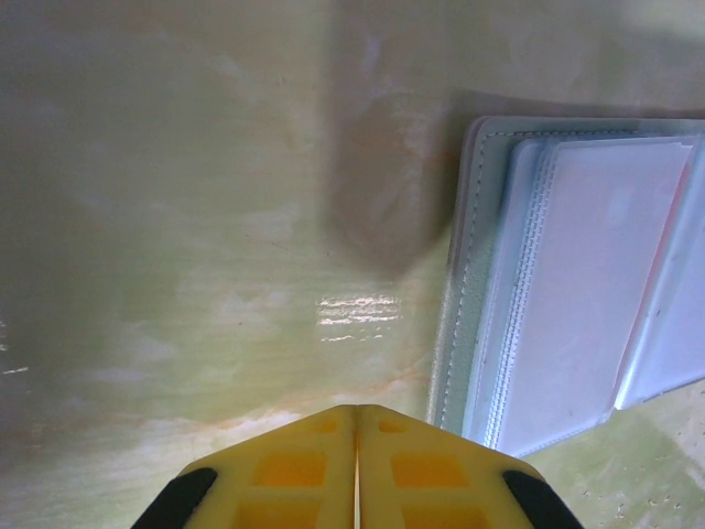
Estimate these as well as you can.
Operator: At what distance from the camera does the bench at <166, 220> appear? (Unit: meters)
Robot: 0.076 m
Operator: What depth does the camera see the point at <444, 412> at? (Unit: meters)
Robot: 0.122 m
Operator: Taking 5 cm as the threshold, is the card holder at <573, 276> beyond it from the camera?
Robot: Yes
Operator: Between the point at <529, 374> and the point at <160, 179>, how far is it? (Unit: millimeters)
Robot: 106 mm
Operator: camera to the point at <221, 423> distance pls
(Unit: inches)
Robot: 3.8 in
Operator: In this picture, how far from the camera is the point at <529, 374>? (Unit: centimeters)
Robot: 12.1 cm
